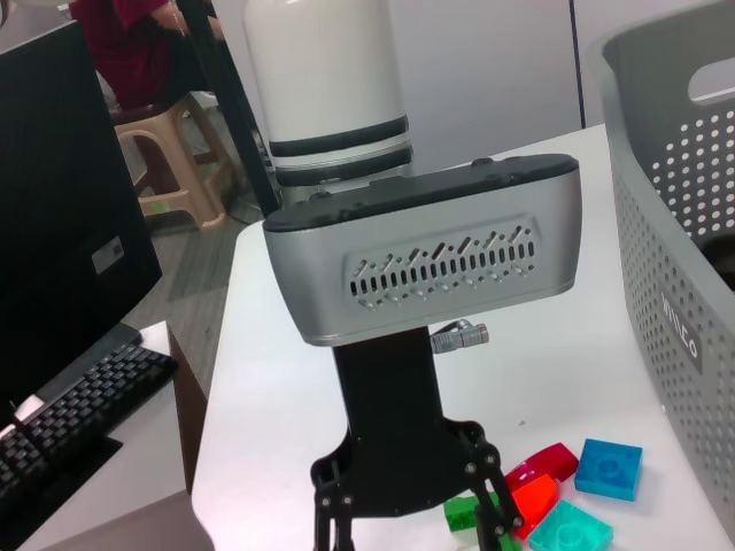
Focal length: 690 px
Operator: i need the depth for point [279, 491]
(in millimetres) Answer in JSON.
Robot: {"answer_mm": 456}
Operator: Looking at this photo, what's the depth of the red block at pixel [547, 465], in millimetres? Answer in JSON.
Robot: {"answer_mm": 399}
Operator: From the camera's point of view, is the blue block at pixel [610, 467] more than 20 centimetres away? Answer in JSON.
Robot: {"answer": true}
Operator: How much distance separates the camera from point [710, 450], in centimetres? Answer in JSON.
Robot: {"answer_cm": 33.8}
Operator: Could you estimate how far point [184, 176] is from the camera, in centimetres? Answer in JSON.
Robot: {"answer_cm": 246.0}
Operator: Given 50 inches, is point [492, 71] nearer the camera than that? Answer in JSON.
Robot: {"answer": true}
